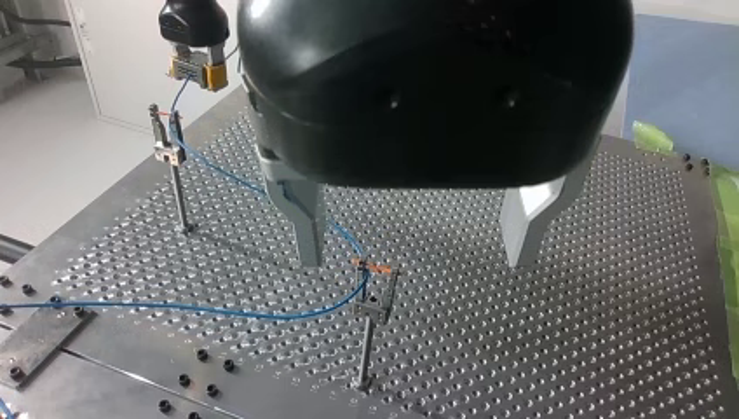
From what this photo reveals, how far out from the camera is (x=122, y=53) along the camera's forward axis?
1.835 meters

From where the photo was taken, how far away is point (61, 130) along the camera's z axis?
6.620 feet

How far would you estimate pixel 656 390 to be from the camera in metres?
0.553

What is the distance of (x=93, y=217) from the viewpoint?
2.186ft

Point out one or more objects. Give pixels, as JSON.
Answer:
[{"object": "blue cable", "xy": [216, 309]}]

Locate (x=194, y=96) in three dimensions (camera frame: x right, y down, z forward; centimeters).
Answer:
(-62.7, -43.4, 185.7)

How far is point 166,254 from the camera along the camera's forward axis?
0.632 m

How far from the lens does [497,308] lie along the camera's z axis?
2.029 ft

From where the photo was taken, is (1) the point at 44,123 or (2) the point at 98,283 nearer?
(2) the point at 98,283

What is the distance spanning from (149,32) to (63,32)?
0.689 metres

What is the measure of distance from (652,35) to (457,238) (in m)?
0.867

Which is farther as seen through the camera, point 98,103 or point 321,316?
point 98,103

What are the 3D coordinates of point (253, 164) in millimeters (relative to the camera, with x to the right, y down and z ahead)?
(-179, -83, 787)

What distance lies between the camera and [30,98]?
7.071 ft

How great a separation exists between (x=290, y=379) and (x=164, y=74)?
1.602 m

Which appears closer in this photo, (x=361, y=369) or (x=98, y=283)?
(x=361, y=369)

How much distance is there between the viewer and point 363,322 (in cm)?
58.3

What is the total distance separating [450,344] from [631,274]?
0.920ft
